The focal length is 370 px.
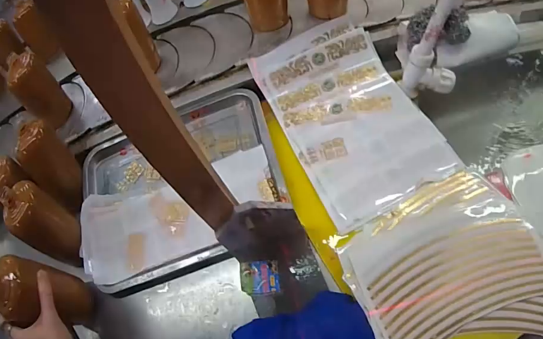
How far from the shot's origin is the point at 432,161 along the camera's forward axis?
488 millimetres

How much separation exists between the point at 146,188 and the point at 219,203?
255 mm

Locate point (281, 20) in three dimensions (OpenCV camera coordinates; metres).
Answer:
(0.006, -0.281, 0.672)

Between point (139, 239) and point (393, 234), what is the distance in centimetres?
37.7

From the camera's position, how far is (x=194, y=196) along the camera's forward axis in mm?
354

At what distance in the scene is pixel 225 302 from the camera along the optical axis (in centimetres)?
48.2

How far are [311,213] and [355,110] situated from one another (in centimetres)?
17.6

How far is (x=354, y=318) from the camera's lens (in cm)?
40.1

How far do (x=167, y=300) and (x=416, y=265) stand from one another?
13.98 inches

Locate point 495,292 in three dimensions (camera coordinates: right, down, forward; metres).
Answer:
(0.270, 0.159, 0.381)

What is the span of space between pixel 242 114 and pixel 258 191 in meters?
0.136

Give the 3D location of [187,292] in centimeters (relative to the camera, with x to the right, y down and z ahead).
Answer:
(-13.0, 17.0, 50.3)

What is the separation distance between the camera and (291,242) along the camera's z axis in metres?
0.491

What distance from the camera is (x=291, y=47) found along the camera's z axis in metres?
0.589

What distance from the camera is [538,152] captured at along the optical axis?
1.541ft

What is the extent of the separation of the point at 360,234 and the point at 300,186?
113 mm

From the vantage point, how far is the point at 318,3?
63.1cm

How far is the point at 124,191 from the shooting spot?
59.4 cm
